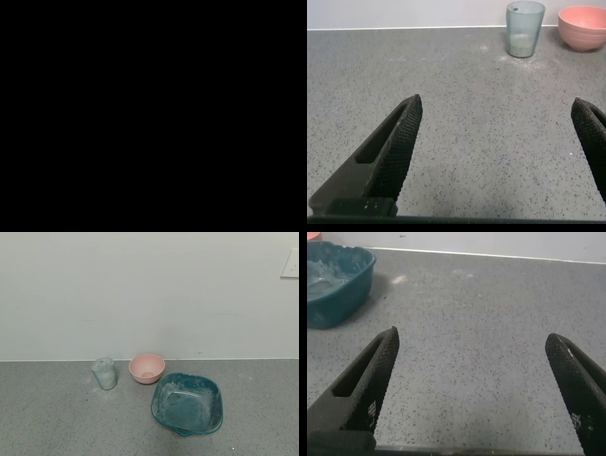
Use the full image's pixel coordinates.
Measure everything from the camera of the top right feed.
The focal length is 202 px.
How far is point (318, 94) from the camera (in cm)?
42.0
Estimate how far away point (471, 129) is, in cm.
33.9
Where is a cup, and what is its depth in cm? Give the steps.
Pixel: (525, 28)
Edge pixels: (506, 25), (539, 32)
Span in the image = sqrt((539 - 506)**2 + (32 - 25)**2) = 34 px
Actual span ~ 7.6 cm
Depth = focal length * actual span / span in the image = 202 * 7.6 / 34 = 45.2 cm
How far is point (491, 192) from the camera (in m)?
0.263
